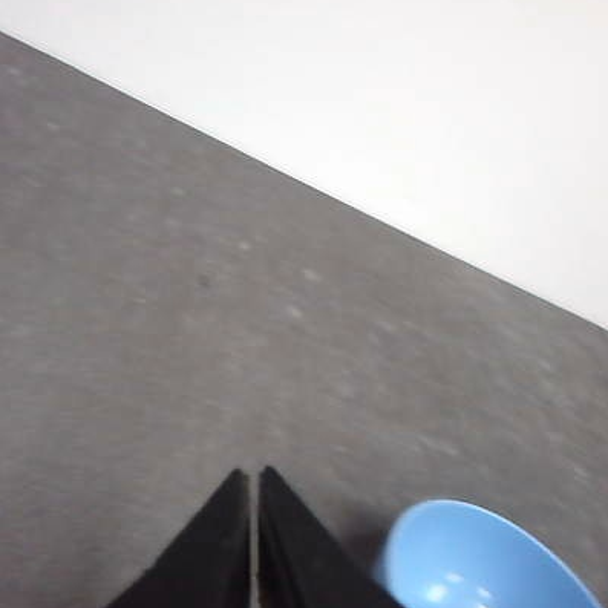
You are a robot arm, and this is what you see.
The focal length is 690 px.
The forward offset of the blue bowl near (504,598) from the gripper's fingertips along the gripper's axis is 18 centimeters.
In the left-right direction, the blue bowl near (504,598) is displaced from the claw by 13 centimeters to the right.
